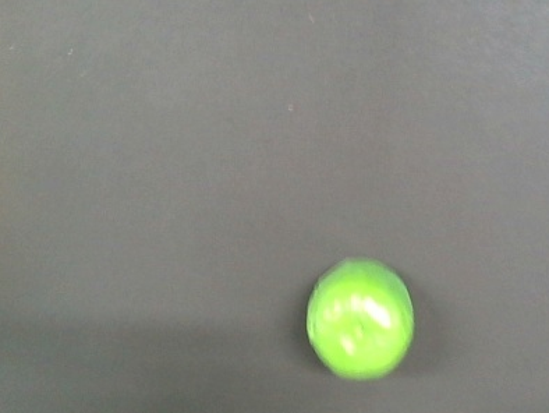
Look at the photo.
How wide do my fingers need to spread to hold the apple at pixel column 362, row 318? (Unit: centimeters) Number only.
6.9
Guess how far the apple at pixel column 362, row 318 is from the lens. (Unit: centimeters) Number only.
33.4
